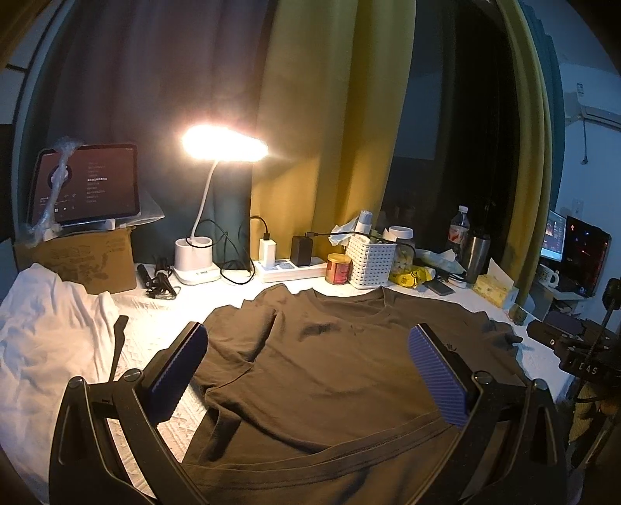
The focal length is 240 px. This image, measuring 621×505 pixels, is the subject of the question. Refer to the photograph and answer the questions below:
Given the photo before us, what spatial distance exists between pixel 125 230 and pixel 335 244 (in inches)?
18.59

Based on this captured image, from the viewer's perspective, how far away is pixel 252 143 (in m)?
0.382

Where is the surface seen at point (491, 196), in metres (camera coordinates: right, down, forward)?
(0.876, -0.278, 0.862)

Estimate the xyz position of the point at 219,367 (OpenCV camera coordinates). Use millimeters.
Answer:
(-115, 145, 265)

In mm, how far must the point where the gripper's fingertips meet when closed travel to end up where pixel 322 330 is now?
262

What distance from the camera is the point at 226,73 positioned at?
0.352 m

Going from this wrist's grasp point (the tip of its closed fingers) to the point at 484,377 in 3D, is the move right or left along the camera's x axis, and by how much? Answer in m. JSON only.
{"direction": "right", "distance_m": 0.063}

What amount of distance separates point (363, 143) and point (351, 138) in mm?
40

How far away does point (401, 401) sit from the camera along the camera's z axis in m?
0.248

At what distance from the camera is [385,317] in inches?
16.71

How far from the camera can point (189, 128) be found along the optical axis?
15.02 inches

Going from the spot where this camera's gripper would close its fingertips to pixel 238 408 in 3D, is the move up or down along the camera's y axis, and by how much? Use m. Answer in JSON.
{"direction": "down", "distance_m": 0.132}

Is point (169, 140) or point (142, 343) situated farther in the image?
point (169, 140)

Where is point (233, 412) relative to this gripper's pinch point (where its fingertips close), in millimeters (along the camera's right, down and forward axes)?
(-81, 136, 75)

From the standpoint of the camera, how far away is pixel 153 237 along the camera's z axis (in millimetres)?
462

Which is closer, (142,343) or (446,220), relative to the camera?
(142,343)

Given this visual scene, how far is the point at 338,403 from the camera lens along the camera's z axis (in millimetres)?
244

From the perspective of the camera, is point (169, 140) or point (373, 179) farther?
point (373, 179)

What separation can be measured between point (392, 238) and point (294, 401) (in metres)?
0.443

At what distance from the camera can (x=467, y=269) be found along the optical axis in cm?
63.1

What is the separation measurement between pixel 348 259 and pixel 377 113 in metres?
0.362

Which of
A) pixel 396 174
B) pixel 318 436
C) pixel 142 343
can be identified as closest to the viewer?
pixel 318 436

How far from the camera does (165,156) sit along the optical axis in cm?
39.6

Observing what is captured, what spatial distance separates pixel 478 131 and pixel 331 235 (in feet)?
3.250

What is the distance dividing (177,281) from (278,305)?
0.236 m

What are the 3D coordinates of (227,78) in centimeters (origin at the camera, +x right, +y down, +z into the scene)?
(-16.4, -35.4, 35.8)

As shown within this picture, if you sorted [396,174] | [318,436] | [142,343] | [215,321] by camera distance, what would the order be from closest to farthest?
1. [318,436]
2. [142,343]
3. [215,321]
4. [396,174]
